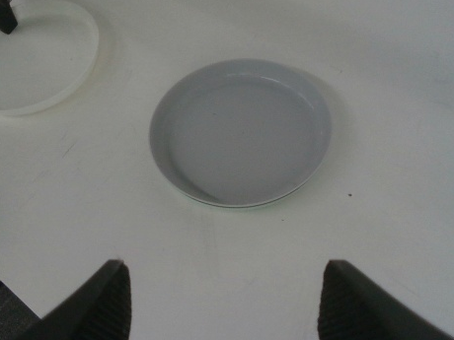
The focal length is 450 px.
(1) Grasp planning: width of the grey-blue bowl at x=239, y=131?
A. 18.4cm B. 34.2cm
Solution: A.
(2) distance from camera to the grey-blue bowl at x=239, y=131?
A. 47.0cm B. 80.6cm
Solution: A.
